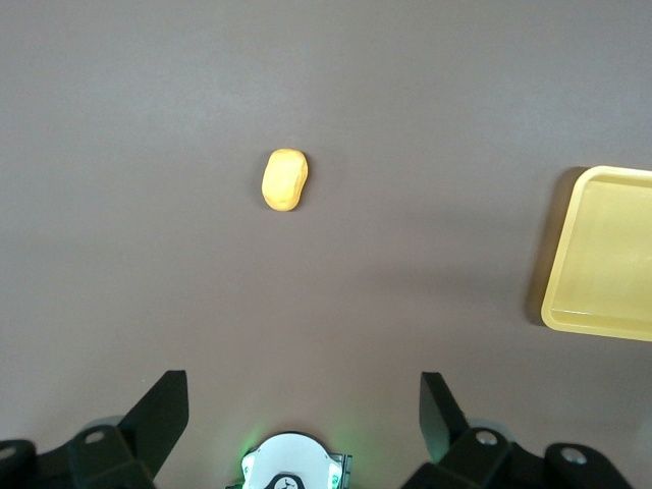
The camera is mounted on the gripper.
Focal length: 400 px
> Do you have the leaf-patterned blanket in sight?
Nope
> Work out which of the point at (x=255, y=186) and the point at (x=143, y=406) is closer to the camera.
point at (x=143, y=406)
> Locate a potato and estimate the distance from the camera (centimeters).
(x=284, y=179), 57.4 cm
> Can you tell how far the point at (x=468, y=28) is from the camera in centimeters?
55.3
